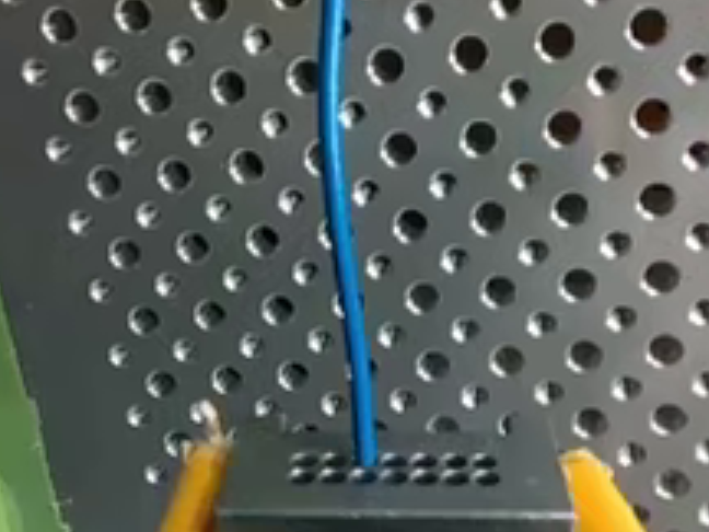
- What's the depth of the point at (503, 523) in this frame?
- Depth: 10.3 centimeters.
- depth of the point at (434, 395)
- 26.8 centimeters.
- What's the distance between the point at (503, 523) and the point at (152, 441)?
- About 20.7 centimeters.
